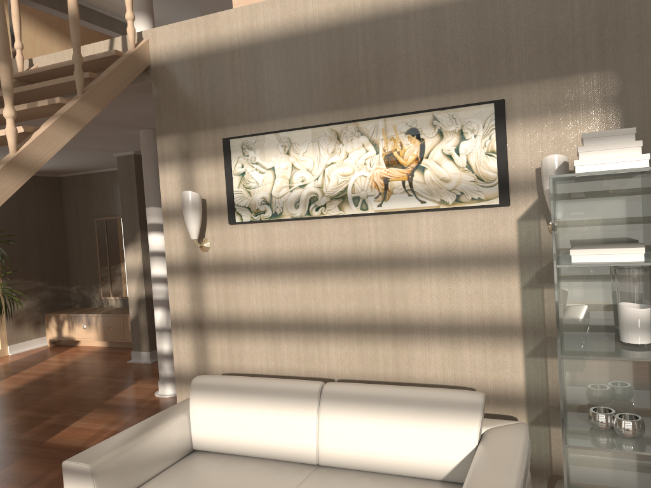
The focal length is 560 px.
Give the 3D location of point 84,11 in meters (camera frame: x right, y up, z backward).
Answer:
(-3.76, 3.64, -8.81)

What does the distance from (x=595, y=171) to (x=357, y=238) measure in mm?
1285

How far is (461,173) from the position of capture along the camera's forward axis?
2.68 meters

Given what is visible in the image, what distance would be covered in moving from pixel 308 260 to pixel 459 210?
850 mm

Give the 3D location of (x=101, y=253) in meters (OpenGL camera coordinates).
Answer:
(-3.19, -0.13, -8.02)

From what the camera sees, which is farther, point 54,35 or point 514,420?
point 54,35

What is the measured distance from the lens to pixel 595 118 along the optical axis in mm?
2452

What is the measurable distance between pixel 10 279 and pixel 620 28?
7537 millimetres

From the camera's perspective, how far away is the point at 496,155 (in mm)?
2612

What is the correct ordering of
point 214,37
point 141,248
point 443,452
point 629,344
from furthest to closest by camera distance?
point 141,248, point 214,37, point 443,452, point 629,344

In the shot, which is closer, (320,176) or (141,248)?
(320,176)

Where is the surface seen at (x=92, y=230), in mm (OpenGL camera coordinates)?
(-3338, 187, -8077)

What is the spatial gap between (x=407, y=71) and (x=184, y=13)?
25.8 ft

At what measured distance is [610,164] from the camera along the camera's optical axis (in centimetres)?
193

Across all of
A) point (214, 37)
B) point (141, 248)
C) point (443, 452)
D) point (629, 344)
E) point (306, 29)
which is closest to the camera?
point (629, 344)

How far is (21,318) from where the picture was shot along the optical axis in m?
7.57

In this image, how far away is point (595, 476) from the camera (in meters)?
2.29

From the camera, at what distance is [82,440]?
13.6 ft

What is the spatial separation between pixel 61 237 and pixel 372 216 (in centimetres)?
673

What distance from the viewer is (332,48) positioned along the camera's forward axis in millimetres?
2914

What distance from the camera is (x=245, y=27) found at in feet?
10.2

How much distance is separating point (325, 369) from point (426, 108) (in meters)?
1.46

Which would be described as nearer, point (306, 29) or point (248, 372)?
point (306, 29)
